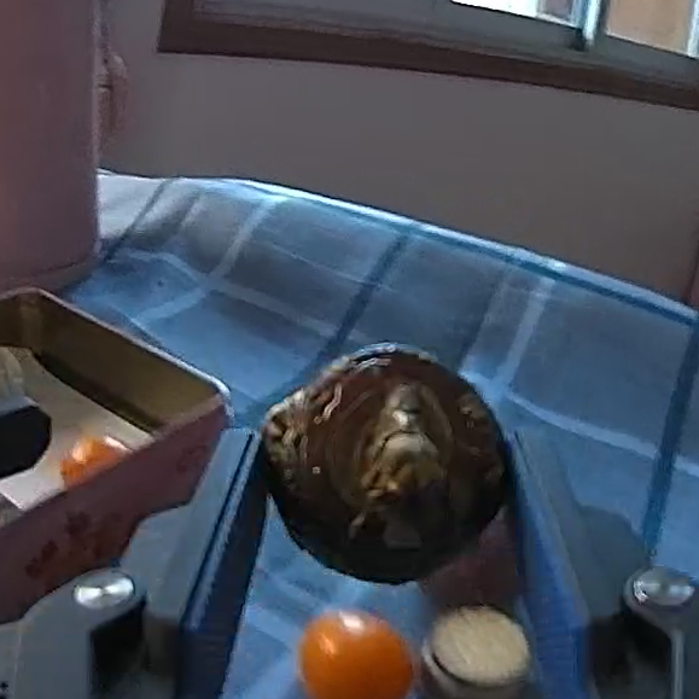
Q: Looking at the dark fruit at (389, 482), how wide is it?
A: Approximately 3.7cm.
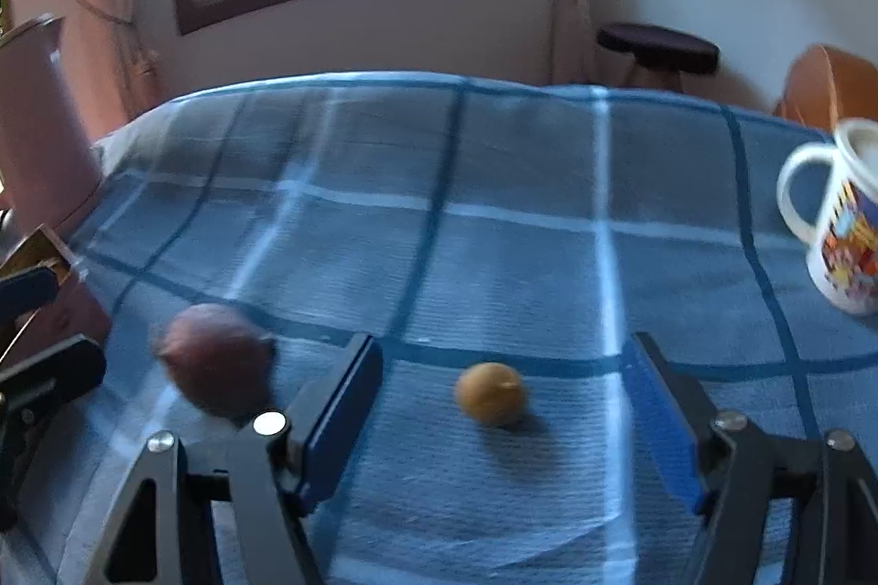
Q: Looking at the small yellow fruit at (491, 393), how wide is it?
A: Approximately 2.8cm.
